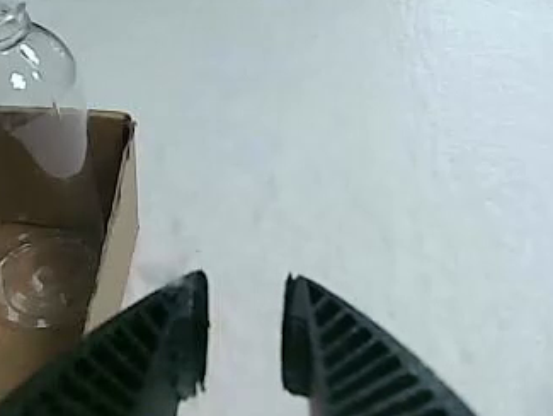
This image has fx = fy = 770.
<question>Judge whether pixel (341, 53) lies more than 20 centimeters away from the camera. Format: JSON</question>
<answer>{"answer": true}</answer>
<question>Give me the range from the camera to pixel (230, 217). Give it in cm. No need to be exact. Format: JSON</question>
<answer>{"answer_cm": 36}</answer>
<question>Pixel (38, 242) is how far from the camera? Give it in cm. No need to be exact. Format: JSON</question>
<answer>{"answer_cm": 29}</answer>
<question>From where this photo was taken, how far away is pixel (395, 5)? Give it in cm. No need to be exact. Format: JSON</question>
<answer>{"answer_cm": 52}</answer>
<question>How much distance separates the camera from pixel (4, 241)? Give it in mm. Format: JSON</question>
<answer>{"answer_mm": 278}</answer>
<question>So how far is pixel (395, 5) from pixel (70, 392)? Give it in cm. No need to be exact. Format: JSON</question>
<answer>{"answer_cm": 45}</answer>
